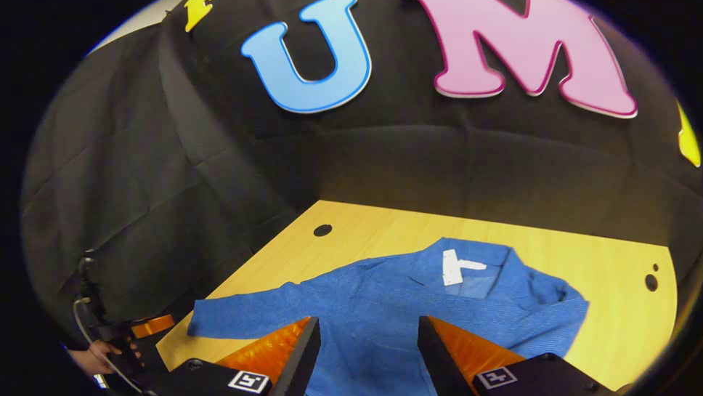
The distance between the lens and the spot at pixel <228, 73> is 51.7 cm.
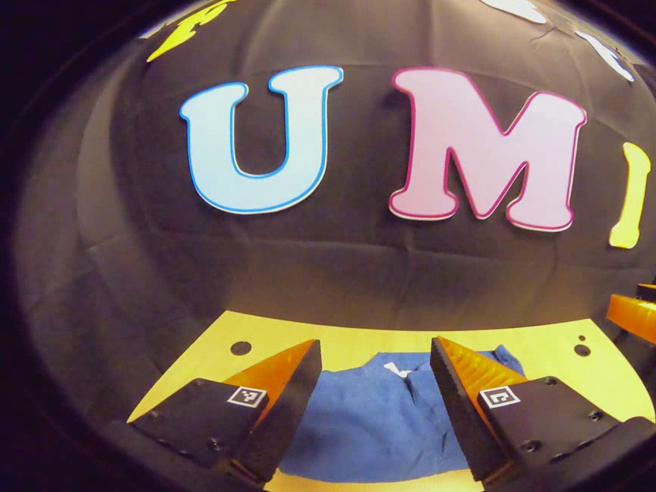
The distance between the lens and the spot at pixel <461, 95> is 23.7 cm.
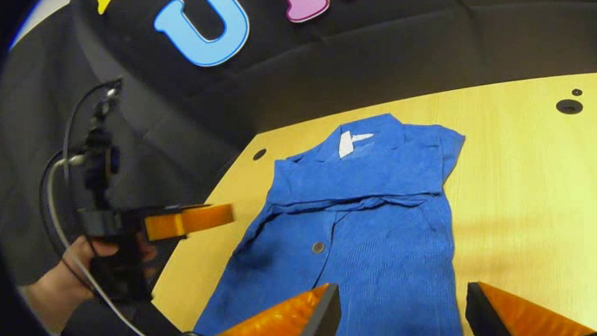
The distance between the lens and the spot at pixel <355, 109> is 76.4 cm.
